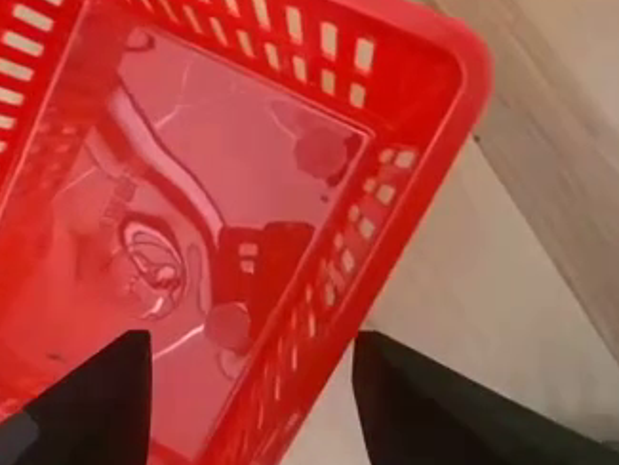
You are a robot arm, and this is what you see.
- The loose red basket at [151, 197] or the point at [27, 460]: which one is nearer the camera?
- The point at [27, 460]
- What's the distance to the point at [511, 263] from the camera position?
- ~16.4 cm
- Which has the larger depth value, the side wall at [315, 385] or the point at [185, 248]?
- The point at [185, 248]
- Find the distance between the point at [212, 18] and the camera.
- ~13.4 cm
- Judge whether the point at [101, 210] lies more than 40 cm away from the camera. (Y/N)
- N
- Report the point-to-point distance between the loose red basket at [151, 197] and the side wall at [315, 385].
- ~8.8 cm
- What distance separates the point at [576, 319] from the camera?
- ~16.3 cm
